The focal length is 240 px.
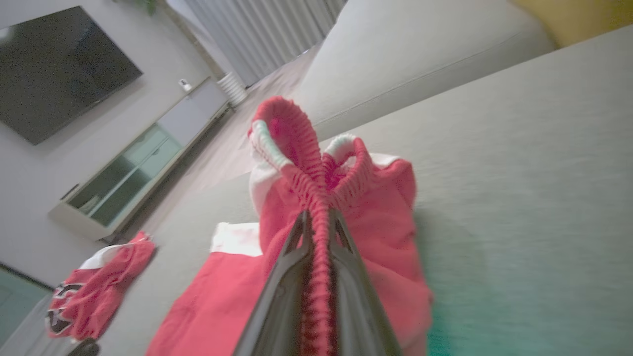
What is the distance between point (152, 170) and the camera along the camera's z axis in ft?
6.792

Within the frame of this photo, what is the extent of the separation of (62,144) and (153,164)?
2.176ft

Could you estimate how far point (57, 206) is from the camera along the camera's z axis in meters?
1.578

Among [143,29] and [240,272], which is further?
[143,29]

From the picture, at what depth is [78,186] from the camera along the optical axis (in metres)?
1.649

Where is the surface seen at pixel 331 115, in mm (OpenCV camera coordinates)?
(29, -172, 508)

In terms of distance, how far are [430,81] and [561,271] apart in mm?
392

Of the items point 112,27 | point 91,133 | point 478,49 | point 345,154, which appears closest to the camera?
point 345,154

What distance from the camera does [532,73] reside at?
21.6cm

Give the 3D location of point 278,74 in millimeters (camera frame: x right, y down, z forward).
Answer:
(-522, -1660, 3258)

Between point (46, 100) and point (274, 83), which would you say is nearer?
point (46, 100)

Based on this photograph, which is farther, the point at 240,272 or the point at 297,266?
the point at 240,272

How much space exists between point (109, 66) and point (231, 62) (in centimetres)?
185.9

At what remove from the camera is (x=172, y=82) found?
2.764m

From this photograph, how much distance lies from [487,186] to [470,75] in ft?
1.085

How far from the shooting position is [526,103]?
7.41 inches

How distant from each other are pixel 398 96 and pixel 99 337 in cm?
60.2

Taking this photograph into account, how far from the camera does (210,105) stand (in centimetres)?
276.3

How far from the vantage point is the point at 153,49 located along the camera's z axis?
2.626 meters

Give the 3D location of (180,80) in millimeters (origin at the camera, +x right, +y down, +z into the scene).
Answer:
(-1624, -1392, 2853)

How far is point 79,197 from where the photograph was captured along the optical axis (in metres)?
1.712

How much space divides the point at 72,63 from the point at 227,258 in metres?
2.837

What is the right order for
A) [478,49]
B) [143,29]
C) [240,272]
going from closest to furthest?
[240,272] → [478,49] → [143,29]
